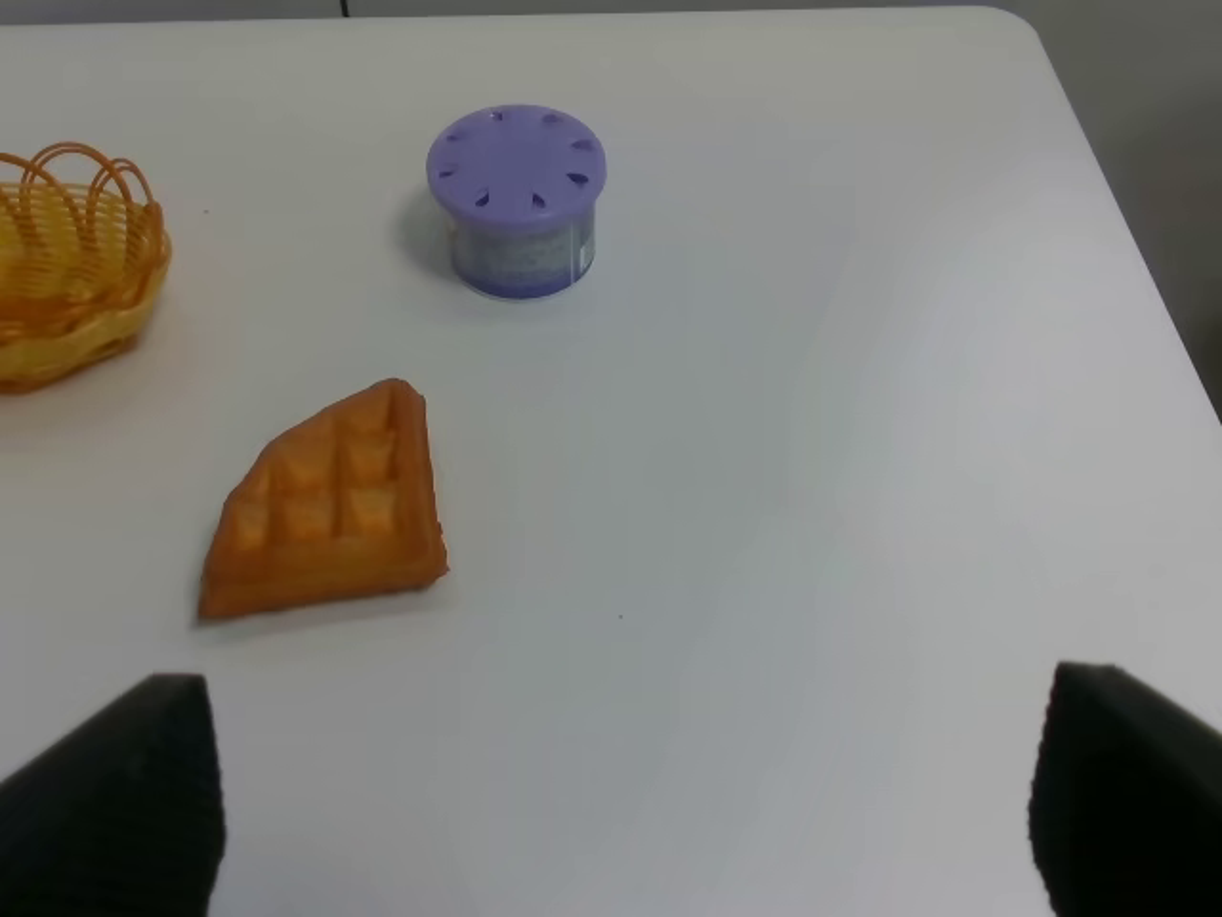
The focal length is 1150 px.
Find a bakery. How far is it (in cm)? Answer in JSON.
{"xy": [327, 507], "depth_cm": 40.9}
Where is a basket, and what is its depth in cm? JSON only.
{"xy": [67, 266], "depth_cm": 50.1}
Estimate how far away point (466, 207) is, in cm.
47.6
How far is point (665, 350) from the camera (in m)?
0.498
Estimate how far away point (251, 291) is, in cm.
51.8
